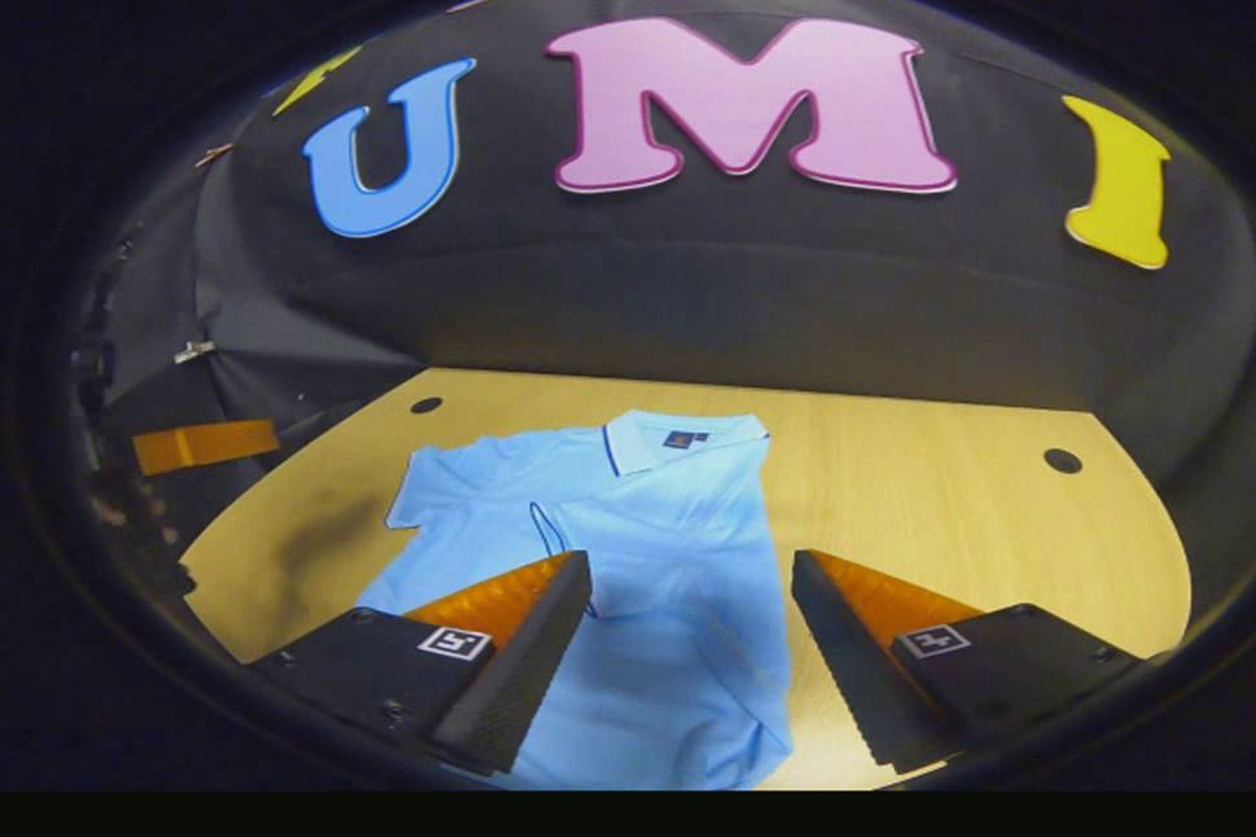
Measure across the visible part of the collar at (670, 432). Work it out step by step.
Real size ≈ 16.7 cm
Edge pixels: (607, 448), (742, 414)
Size in pixels = sqrt((742 - 607)^2 + (448 - 414)^2) = 139 px
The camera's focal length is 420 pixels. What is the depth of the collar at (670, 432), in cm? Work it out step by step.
Distance from the camera = focal length * real size / size in pixels = 420 * 16.7 / 139 = 50.5 cm
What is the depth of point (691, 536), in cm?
34.6
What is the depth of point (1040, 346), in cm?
40.0
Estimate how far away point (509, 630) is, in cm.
8.5
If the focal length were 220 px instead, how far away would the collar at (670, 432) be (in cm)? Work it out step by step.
Distance from the camera = focal length * real size / size in pixels = 220 * 16.7 / 139 = 26.4 cm
